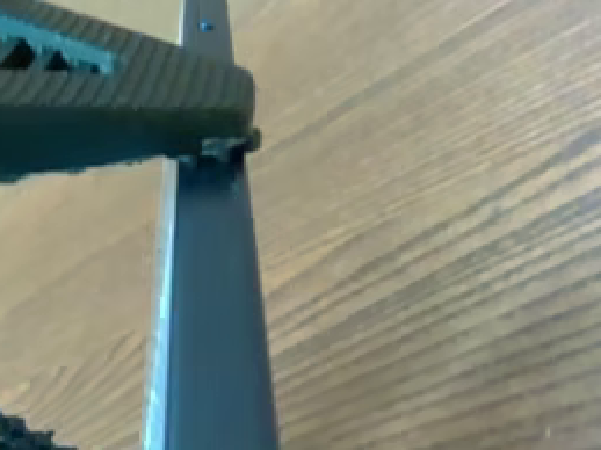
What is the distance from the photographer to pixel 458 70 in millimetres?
349

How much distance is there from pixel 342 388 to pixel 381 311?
3.3 cm

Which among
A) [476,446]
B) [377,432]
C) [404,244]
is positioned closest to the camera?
[476,446]

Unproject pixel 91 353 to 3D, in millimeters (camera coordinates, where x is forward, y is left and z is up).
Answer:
(435, 125, -77)

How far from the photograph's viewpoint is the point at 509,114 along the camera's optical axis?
1.021 feet

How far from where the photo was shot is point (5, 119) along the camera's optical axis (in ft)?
0.215

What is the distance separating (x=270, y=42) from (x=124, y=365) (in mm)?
228

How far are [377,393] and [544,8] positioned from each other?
6.83 inches

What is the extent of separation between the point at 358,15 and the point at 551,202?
200 millimetres

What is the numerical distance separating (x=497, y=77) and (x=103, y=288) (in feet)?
0.886

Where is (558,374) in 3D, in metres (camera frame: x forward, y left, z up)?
(0.237, -0.075, -0.045)

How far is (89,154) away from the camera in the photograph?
0.071 metres

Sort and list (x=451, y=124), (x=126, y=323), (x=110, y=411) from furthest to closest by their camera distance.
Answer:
(x=126, y=323) → (x=110, y=411) → (x=451, y=124)

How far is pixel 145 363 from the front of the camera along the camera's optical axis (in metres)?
0.390

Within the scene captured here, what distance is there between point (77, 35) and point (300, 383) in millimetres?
240

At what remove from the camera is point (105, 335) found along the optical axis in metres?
0.436

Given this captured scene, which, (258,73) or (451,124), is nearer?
(451,124)

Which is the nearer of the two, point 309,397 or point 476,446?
point 476,446

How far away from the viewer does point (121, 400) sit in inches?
15.21

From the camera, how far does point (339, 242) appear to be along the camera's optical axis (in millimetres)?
339

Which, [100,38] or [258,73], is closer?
[100,38]

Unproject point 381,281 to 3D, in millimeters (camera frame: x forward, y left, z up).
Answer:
(307, -31, -23)

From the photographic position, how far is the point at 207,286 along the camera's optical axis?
0.061 m
